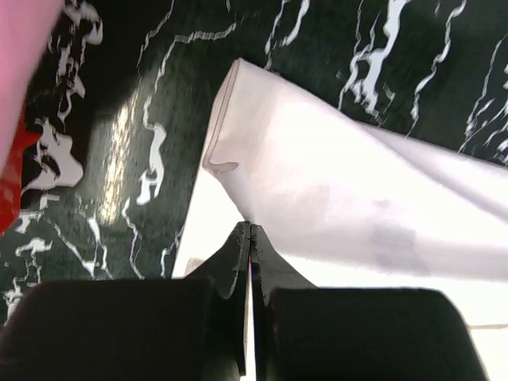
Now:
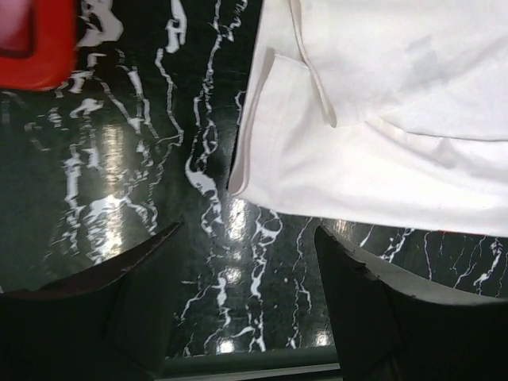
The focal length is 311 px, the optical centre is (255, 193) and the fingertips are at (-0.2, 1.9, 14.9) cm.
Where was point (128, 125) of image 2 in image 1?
[82, 269]
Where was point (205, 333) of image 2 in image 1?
out of view
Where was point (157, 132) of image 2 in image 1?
[114, 277]
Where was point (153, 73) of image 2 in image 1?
[115, 220]
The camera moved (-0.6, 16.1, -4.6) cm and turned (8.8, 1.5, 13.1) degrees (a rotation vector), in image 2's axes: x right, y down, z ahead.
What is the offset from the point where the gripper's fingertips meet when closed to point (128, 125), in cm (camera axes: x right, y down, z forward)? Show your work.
Match in image 1: (82, 269)
Lens distortion: small
Without the rotation = (82, 269) rotated by (-8.8, -1.5, -13.1) degrees = (89, 365)
Shift in y = 365 - 125 = 240 px
Pixels from centre = 365 - 193 = 172 px
Depth = (focal length * move down - pixels from centre * move ahead) / shift = (311 * 16.1 - 172 * (-4.6)) / 240 = (5007.1 - (-791.2)) / 240 = 5798.3 / 240 = 24.2 cm
Right of the camera = (x - centre x) * depth / focal length = (128 - 255) * 24.2 / 311 = -9.9 cm
Down from the camera = (y - centre y) * depth / focal length = (125 - 193) * 24.2 / 311 = -5.3 cm
From the fingertips = (right, down, depth) - fingertips = (-9.9, -5.3, 24.2) - (-0.2, 1.9, 14.9) = (-9.7, -7.2, 9.3) cm
Is that point where the fingertips would close? no
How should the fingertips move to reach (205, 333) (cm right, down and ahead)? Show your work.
Match in image 1: out of view, so can't triangulate
Estimated depth ~ 30.0 cm
Right of the camera ~ -4.8 cm
Down from the camera ~ 13.7 cm
From the fingertips = (right, down, depth) - fingertips = (-4.8, 13.7, 30.0) - (-0.2, 1.9, 14.9) = (-4.6, 11.8, 15.1) cm
Is that point where the fingertips would close? no
